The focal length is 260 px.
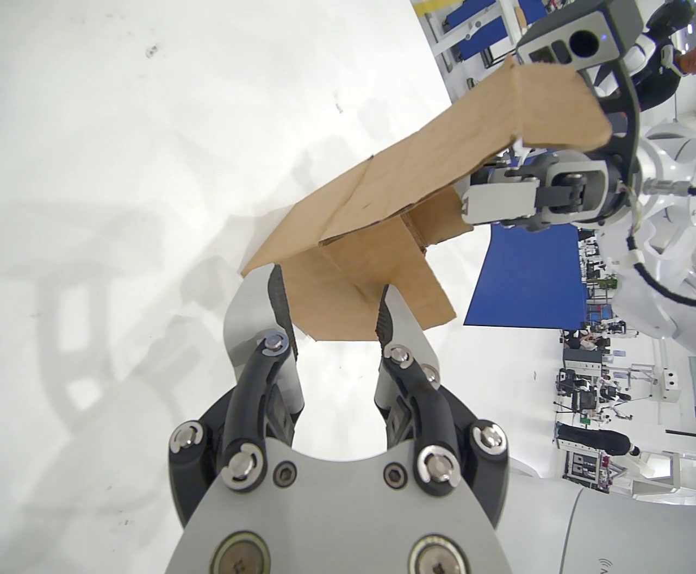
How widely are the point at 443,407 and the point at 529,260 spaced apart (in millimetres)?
1055

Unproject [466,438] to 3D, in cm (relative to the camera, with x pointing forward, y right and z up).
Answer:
(7.1, 3.6, -4.0)

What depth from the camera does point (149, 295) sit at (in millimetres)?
140

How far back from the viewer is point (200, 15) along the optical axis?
16.2 centimetres

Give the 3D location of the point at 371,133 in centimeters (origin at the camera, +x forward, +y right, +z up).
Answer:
(28.5, 3.6, 17.9)

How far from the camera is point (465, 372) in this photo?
2306 millimetres

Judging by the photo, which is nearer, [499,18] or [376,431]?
[376,431]

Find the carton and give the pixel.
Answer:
[359,261]

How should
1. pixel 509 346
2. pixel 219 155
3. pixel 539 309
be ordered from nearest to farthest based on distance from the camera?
pixel 219 155 → pixel 539 309 → pixel 509 346

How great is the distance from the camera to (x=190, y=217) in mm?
157

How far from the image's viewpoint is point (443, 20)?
2.21 meters

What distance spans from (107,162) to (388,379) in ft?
0.58

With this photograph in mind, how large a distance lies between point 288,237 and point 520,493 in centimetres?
44.7

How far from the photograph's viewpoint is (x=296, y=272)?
147 millimetres

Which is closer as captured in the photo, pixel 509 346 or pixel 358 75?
pixel 358 75

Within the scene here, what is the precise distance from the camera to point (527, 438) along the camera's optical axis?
391.6cm

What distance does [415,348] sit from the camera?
9.7 cm

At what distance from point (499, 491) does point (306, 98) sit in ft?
0.94
